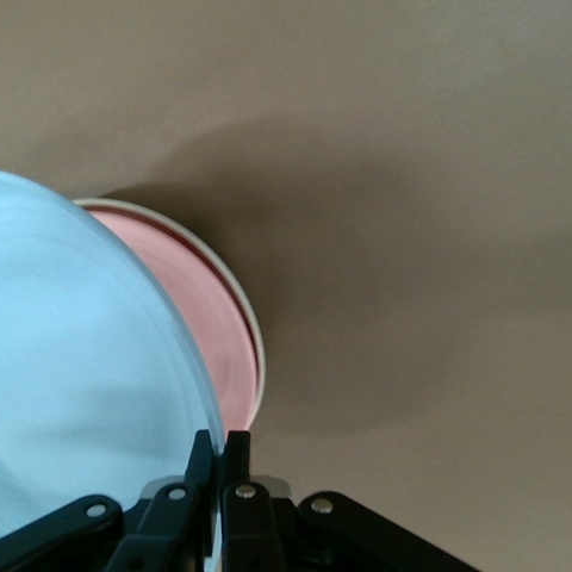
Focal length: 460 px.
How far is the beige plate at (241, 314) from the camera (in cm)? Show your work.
Physical size ≈ 14.0 cm
Edges: (131, 204), (260, 399)
Size in the image = sqrt((260 - 131)^2 + (399 - 204)^2) = 234 px
Distance from the camera = focal length * physical size / size in the image = 460 * 14.0 / 234 = 27.5 cm
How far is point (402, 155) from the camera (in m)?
0.245
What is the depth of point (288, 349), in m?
0.301
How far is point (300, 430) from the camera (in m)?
0.320
